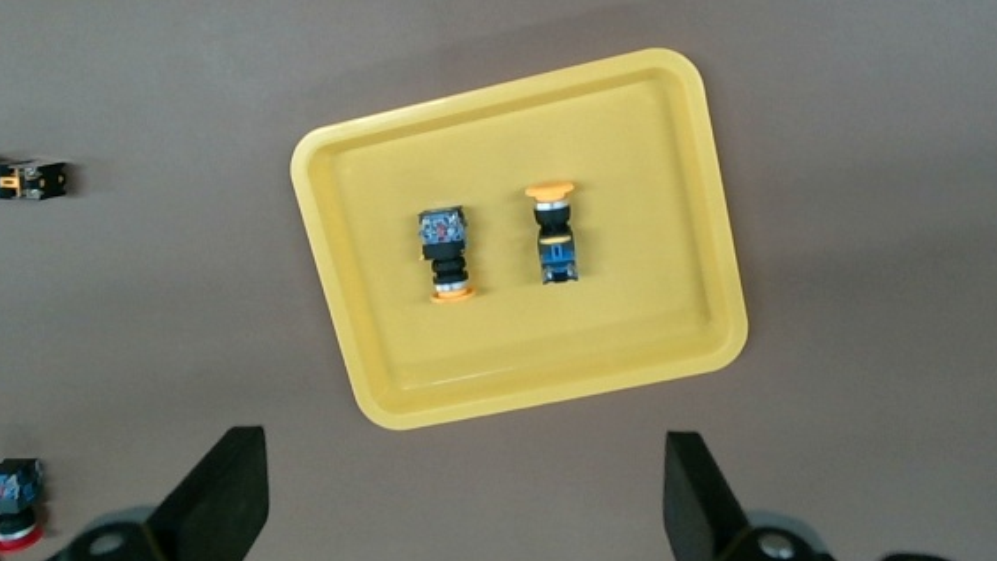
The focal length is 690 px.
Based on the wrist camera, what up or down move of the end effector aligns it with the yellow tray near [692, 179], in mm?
up 30
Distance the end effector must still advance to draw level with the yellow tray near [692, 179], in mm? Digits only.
391
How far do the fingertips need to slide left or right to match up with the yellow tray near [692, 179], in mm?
right 154
